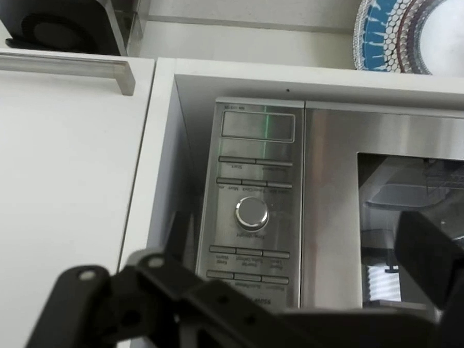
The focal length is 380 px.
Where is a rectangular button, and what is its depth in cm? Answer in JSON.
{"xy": [268, 279], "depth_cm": 30.9}
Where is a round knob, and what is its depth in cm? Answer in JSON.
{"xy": [252, 214], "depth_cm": 31.6}
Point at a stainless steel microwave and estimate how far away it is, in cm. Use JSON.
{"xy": [320, 167], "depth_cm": 34.2}
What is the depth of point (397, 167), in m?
0.359
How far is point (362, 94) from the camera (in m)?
0.375
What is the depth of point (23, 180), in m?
0.332
